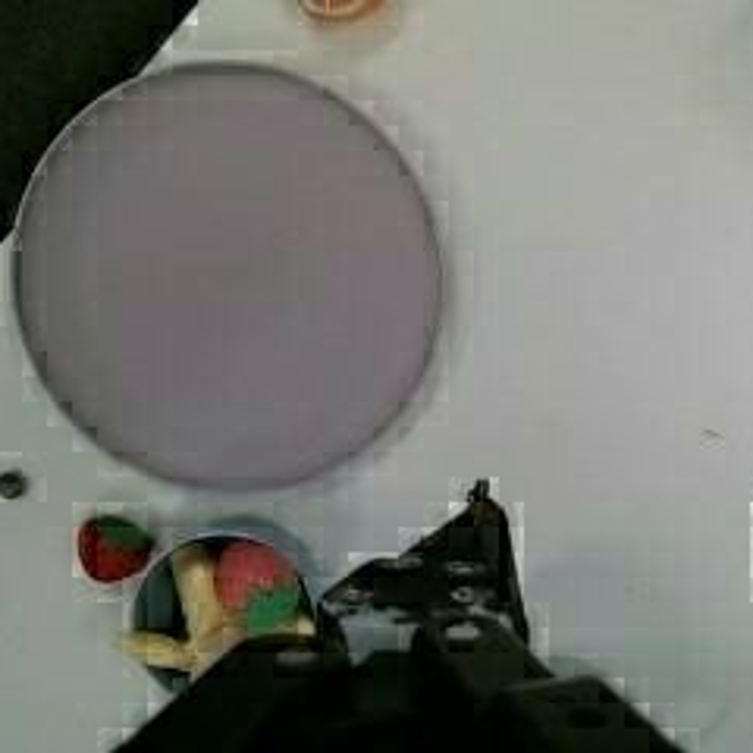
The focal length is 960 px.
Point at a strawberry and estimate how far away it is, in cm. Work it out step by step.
Location: (258, 585)
Opposite edges: (229, 611), (282, 558)
Apparent size = √((282 − 229)² + (611 − 558)²) = 75 px
True size ≈ 3.6 cm
Distance from the camera = focal length × true size ÷ apparent size = 960 × 3.6 ÷ 75 = 46.1 cm
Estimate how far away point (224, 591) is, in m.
0.475
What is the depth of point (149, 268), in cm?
49.4
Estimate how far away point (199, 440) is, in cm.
49.2
